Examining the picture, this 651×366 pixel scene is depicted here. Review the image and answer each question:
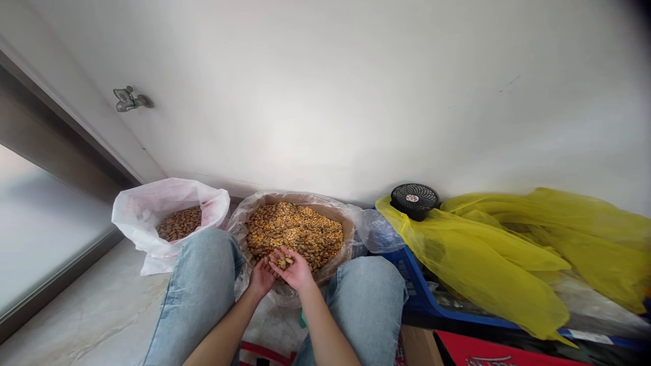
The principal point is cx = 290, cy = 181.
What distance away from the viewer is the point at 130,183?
0.71 meters

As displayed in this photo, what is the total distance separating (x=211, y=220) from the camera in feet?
2.18

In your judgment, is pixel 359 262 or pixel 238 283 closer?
pixel 359 262

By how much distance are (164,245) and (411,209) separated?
83.3 cm

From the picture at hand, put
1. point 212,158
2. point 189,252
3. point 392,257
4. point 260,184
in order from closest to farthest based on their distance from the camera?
point 189,252, point 392,257, point 212,158, point 260,184

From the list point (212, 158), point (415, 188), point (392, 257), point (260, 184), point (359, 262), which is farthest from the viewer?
point (260, 184)

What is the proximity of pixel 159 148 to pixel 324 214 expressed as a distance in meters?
0.85

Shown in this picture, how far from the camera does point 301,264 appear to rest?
16.15 inches

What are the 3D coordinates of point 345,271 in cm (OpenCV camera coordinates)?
(14.1, 30.8, 41.1)

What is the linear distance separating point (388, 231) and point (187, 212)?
0.94 metres

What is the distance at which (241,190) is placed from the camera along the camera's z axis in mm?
866

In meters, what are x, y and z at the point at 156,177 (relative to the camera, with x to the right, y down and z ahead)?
(-0.660, -0.030, 0.792)

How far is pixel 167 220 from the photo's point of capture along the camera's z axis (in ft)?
2.67

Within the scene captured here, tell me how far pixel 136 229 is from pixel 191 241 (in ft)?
0.76

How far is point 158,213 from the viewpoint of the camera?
2.561ft

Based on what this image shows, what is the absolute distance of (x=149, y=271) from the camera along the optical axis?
2.181ft

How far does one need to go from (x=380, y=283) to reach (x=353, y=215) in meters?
0.33

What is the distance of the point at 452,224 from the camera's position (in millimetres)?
539

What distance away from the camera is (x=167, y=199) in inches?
27.55

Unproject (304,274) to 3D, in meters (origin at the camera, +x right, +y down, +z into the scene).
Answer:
(0.035, 0.298, 0.386)

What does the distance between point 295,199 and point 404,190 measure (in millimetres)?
458

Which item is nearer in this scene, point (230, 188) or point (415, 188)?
point (415, 188)

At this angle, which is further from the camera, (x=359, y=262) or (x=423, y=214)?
(x=423, y=214)
